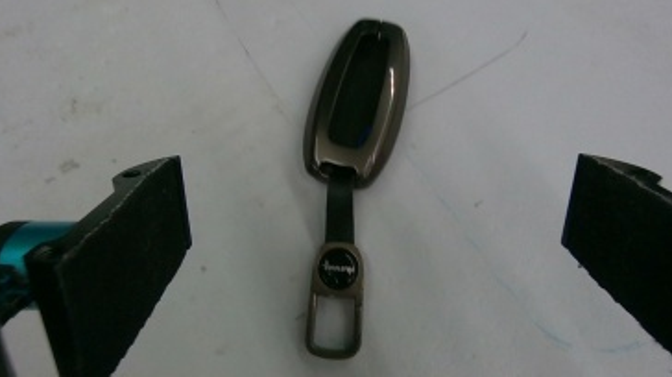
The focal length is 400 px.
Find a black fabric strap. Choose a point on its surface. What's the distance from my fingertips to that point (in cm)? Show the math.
Where the fingertips would meet: pixel (363, 178), depth ≈ 11.2 cm
Black fabric strap: pixel (338, 233), depth ≈ 16.2 cm
Forward = object depth − fingertip depth = 16.2 − 11.2 = 5.0 cm
Right of the fingertips ≈ -0.6 cm
Down from the fingertips ≈ 2.5 cm
Distance = √(forward² + right² + down²) = √(5.0² + (-0.6)² + 2.5²) = 5.6 cm
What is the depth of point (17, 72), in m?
0.21
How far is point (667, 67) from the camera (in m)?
0.20
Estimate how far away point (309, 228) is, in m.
0.17
